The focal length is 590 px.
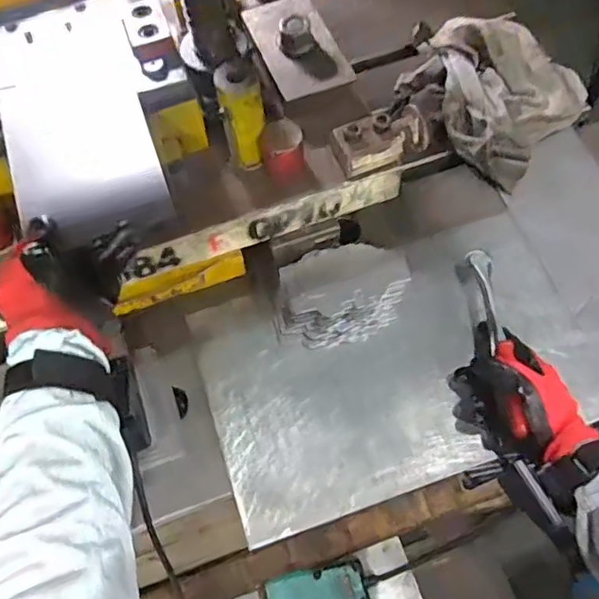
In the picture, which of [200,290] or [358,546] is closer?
[200,290]

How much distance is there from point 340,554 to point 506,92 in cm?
95.1

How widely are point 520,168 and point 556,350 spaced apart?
0.775 ft

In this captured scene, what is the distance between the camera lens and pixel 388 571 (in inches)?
51.31

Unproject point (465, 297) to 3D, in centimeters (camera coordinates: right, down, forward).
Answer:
(18.5, -0.2, 66.0)

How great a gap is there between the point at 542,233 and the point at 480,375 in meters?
0.23

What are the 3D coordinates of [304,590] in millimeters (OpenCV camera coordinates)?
(10, 592, 1197)

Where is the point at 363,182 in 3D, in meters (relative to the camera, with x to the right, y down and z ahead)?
(0.065, -0.118, 0.600)

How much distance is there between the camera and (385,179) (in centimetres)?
61.5

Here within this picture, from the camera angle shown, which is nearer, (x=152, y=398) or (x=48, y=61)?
(x=48, y=61)

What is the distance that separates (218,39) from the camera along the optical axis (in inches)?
23.46

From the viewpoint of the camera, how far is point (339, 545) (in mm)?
1249

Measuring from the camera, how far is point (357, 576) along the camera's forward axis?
1.23m

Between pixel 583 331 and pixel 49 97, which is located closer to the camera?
pixel 49 97

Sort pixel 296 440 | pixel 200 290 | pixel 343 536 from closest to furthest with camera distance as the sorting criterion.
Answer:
pixel 296 440 → pixel 200 290 → pixel 343 536

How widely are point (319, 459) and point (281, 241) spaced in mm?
230

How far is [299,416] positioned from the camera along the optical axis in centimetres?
61.9

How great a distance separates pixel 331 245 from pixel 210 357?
18.3cm

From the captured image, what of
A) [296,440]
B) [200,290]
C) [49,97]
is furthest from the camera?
[200,290]

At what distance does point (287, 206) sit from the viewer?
23.23 inches

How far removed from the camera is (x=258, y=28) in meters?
0.66

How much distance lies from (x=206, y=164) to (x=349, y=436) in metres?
0.31

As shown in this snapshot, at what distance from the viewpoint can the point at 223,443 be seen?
1.983ft
